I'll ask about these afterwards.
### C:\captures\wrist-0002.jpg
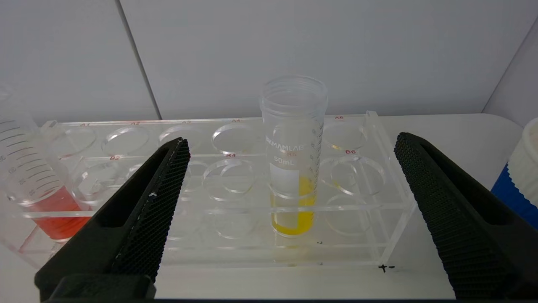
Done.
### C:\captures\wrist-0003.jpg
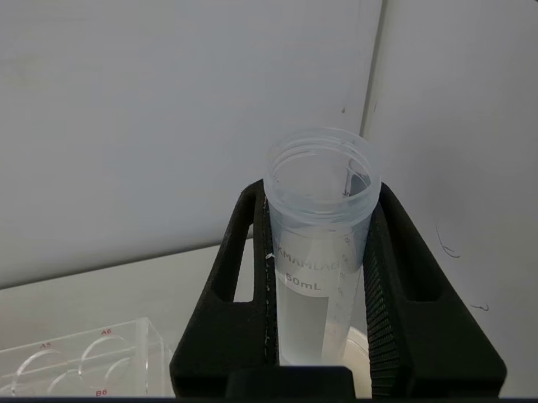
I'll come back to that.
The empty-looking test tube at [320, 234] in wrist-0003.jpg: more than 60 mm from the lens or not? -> yep
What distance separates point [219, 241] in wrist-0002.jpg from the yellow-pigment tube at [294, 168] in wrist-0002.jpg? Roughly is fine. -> 100 mm
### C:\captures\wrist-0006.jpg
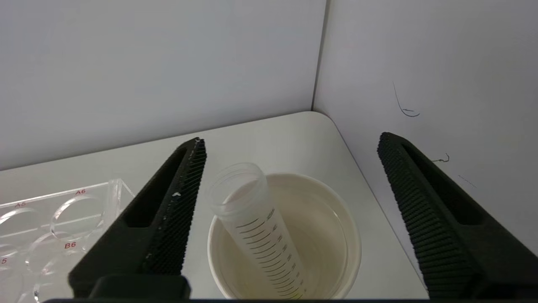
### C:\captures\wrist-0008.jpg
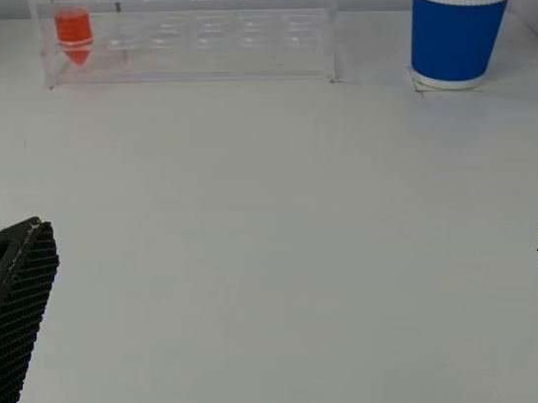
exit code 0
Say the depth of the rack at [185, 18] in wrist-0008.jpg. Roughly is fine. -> 596 mm
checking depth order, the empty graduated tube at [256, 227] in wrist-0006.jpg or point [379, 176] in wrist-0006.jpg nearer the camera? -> the empty graduated tube at [256, 227] in wrist-0006.jpg
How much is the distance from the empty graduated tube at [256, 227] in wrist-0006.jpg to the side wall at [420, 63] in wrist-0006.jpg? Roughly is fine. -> 134 mm
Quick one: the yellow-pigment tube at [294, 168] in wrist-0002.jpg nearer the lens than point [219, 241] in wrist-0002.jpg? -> yep
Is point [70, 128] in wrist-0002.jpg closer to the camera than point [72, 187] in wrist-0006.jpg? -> yep
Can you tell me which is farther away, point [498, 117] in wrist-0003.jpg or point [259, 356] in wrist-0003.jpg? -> point [498, 117] in wrist-0003.jpg
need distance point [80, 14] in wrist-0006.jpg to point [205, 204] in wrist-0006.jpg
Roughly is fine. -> 179 mm
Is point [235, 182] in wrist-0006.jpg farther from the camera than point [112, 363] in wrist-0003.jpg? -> nope
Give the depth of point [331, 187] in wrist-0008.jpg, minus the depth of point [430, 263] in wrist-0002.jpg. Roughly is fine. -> 218 mm
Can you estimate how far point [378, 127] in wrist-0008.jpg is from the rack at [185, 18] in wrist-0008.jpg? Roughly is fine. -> 229 mm
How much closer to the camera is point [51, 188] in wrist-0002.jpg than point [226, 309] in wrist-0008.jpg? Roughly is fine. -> 149 mm
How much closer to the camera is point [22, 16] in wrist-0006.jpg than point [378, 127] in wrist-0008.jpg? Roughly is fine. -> 275 mm
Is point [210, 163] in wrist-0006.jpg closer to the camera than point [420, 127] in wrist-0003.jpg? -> nope
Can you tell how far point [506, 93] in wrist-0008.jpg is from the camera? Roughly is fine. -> 514 mm
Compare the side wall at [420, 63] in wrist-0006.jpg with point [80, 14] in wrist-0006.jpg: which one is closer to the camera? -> the side wall at [420, 63] in wrist-0006.jpg
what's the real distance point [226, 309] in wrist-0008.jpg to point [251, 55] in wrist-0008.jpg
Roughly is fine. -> 302 mm
